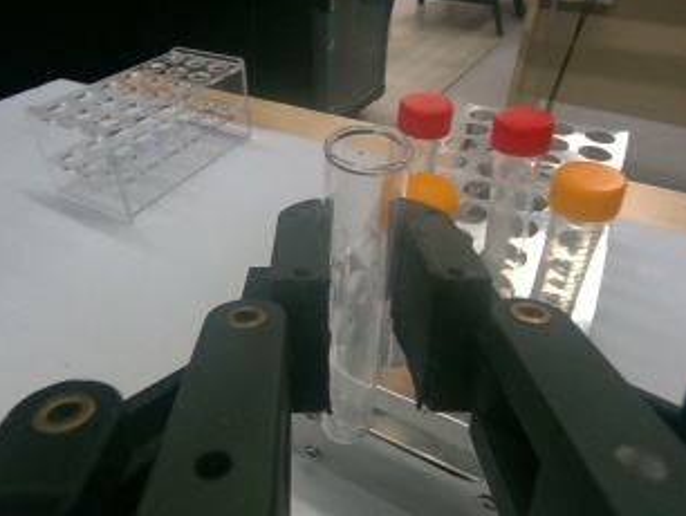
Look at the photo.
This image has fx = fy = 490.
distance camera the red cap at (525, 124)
The camera is 6.6 inches from the red cap at (525, 124).
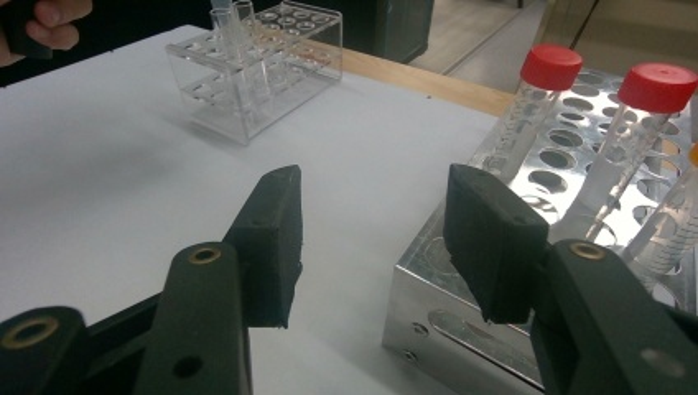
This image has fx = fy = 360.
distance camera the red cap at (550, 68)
The camera is 5.5 inches from the red cap at (550, 68).
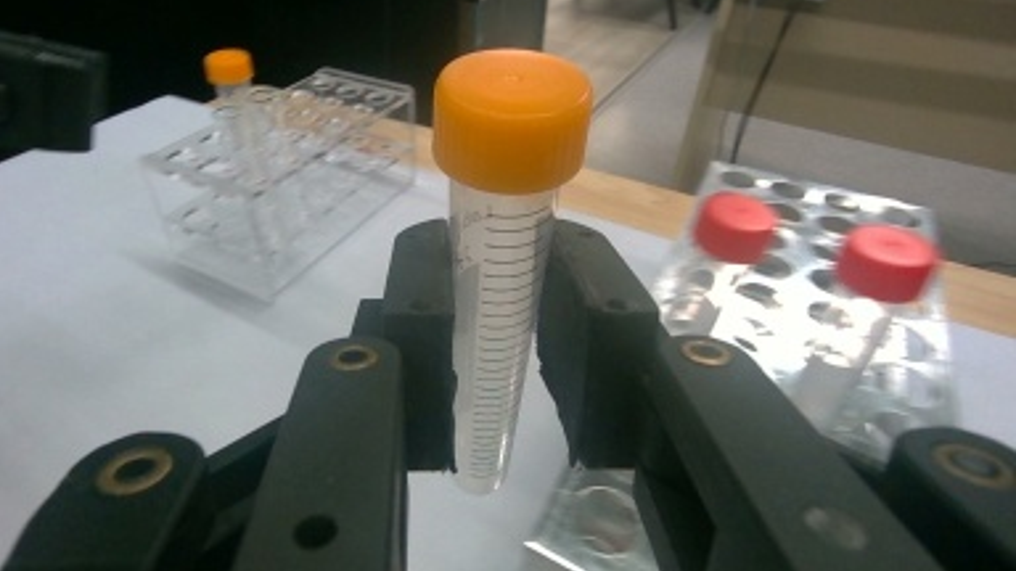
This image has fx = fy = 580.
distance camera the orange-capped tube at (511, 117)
The camera is 2.5 inches from the orange-capped tube at (511, 117).
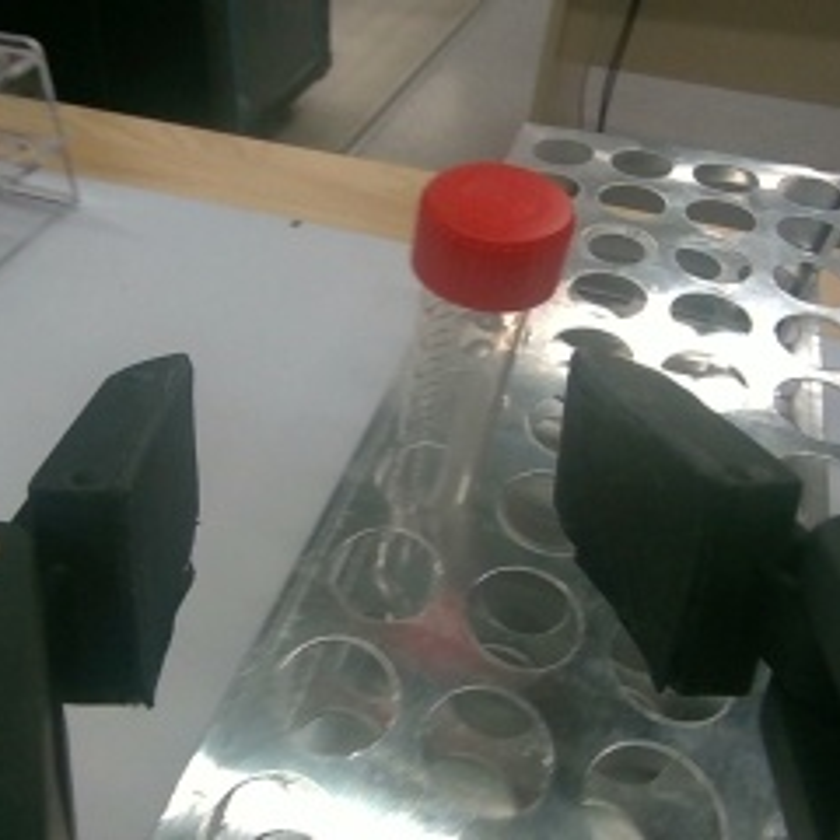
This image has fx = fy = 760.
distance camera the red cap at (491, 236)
The camera is 3.8 inches from the red cap at (491, 236).
